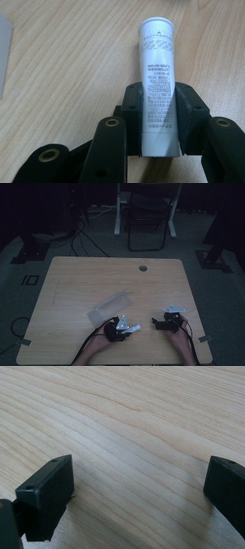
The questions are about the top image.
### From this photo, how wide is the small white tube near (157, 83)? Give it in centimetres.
1.8 cm

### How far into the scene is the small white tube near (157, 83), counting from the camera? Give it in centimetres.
9.0 cm

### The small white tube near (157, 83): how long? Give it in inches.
3.1 in

